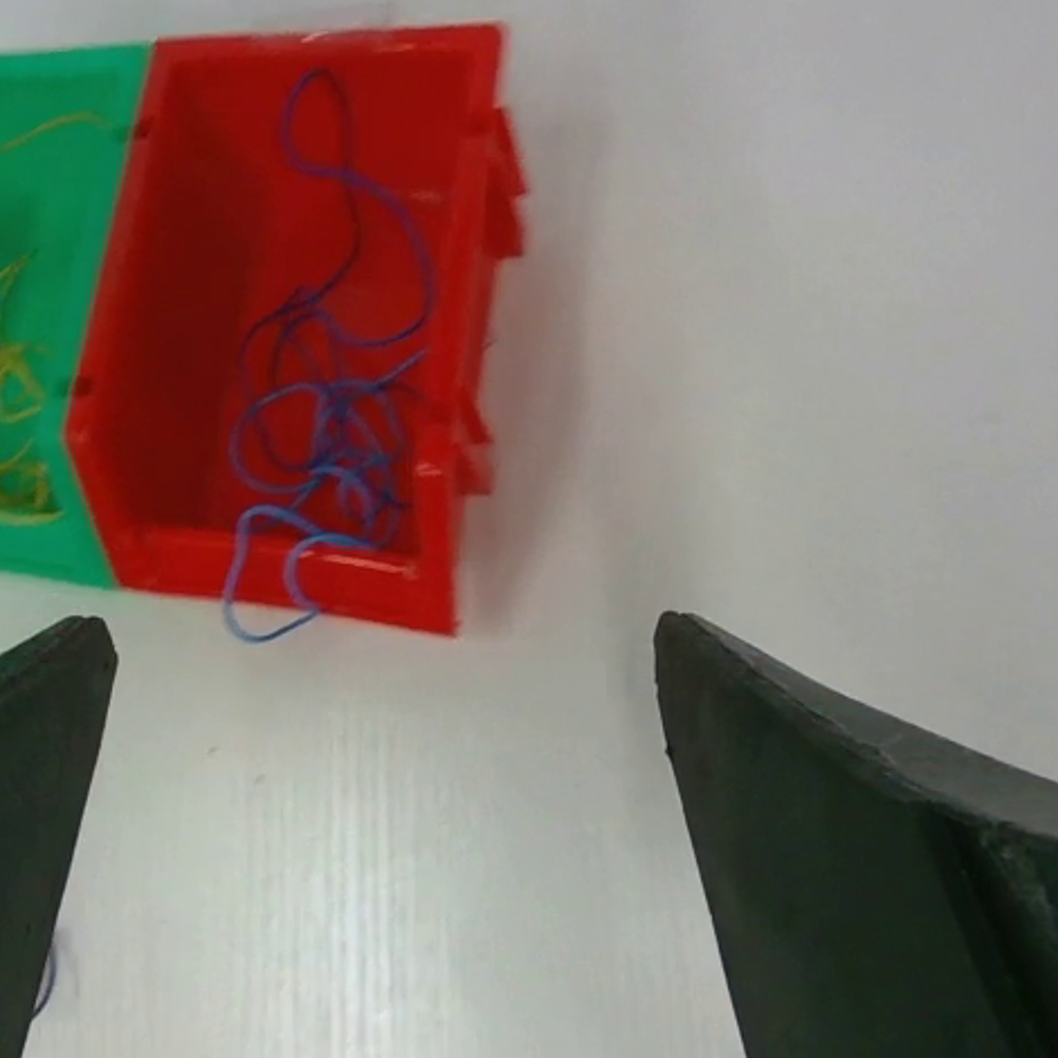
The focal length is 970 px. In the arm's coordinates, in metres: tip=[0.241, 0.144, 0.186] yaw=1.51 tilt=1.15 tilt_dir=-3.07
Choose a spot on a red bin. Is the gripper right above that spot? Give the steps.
Red bin: pixel (234, 227)
Where the gripper would land: (544, 701)
Offset right in the picture ≈ -0.104 m
Offset up in the picture ≈ 0.174 m
Picture right, in the arm's axes = (cos(yaw), sin(yaw)) = (cos(1.51), sin(1.51)) = (0.061, 0.998)
Picture up, in the arm's axes = (-sin(yaw), cos(yaw)) = (-0.998, 0.061)
Move = offset right * picture right + offset up * picture up = -0.104 * (0.061, 0.998) + 0.174 * (-0.998, 0.061) = (-0.180, -0.093) m
New position = tip + move = (0.241, 0.144) + (-0.180, -0.093) = (0.061, 0.051) m
Length of the move = sqrt((-0.180)^2 + (-0.093)^2) = 0.203 m
Lined up (within 0.02 m)? 0.203 >= 0.02, so no
